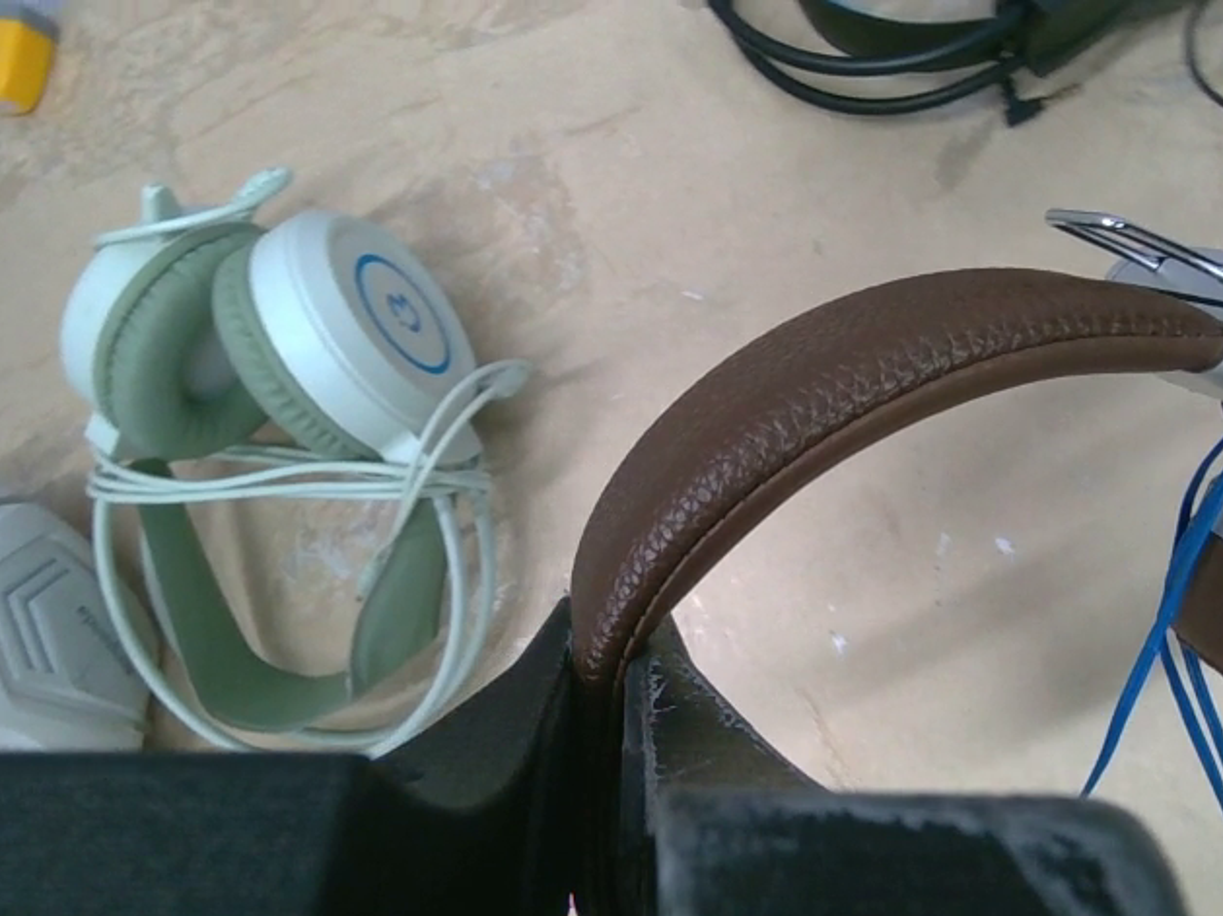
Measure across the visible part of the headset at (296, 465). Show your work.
Actual size ≈ 16.2 cm
Edges: (87, 432), (486, 496)
Size in the image = √((486 - 87)² + (496 - 432)²) = 404 px
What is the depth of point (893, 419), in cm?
9.9
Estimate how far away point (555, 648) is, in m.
0.115
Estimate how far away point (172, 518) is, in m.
0.355
